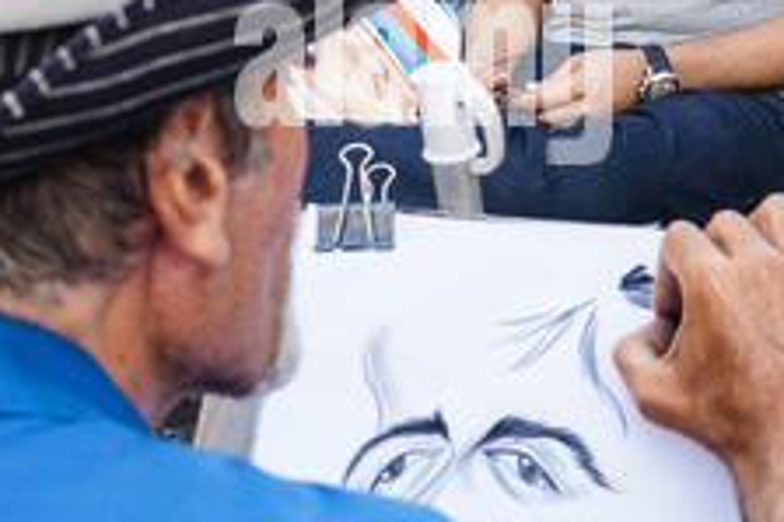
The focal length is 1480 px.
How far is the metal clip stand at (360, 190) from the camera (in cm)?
138.6
